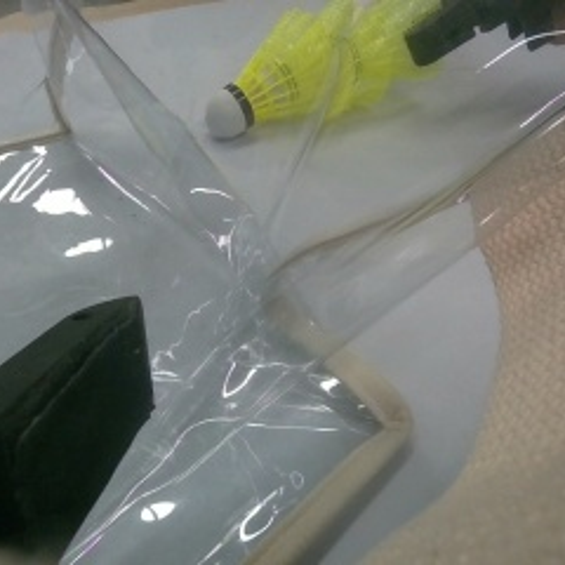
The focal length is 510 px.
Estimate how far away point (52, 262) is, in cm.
20.3
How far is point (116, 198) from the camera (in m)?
0.238
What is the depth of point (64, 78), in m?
0.320
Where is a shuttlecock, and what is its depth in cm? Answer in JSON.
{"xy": [276, 88], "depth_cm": 28.4}
